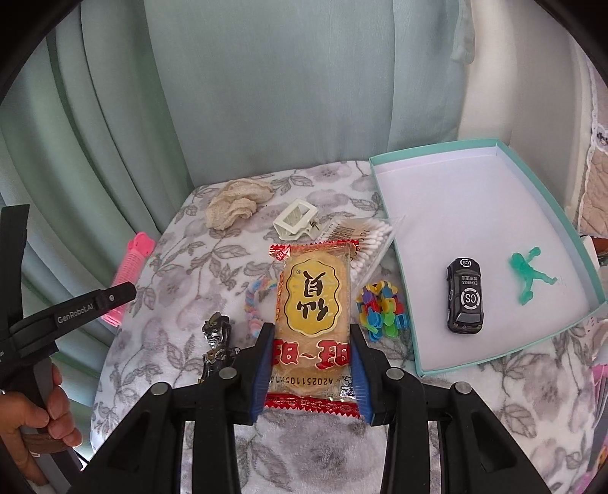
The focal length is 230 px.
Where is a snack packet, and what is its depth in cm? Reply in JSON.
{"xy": [311, 369], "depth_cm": 10.0}
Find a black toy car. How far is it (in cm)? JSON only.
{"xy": [465, 306], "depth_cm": 15.4}
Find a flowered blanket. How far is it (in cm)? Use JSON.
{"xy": [199, 271], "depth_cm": 29.6}
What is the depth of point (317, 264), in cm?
12.8
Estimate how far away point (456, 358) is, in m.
0.157
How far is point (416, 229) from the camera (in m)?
0.244
